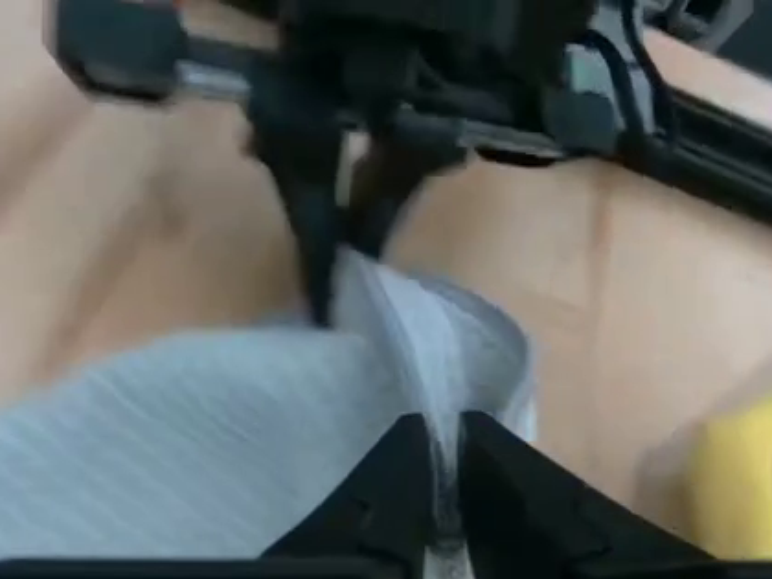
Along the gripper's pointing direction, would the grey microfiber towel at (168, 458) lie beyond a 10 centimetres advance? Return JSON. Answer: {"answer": false}
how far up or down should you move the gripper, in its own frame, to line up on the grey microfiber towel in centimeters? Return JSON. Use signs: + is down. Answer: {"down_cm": 4.2}
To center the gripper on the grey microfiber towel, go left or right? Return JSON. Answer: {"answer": "left"}
